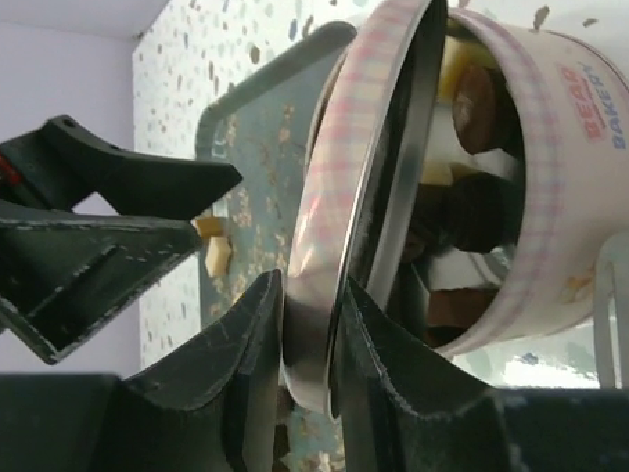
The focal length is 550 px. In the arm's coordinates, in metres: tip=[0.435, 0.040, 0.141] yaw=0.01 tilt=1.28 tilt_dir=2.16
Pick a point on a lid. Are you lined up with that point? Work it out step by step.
Lid: at (366, 159)
Where the gripper would land if lowered straight down: (589, 272)
Error right in the image ≈ 0.039 m (measured parallel to the ground, though from here the point appears left of the landing spot)
Error up in the image ≈ 0.028 m
Image right, in the arm's axes = (cos(yaw), sin(yaw)) = (cos(0.01), sin(0.01)) = (1.000, 0.010)
Image up, in the arm's axes = (-sin(yaw), cos(yaw)) = (-0.010, 1.000)
Move = error right · image right + error up · image up = 0.039 · (1.000, 0.010) + 0.028 · (-0.010, 1.000) = (0.039, 0.028) m
Target = tip + move = (0.435, 0.040) + (0.039, 0.028) = (0.474, 0.068) m
Length of the move = √(0.039² + 0.028²) = 0.048 m
Lined up (within 0.02 m)? 0.048 ≥ 0.02, so no
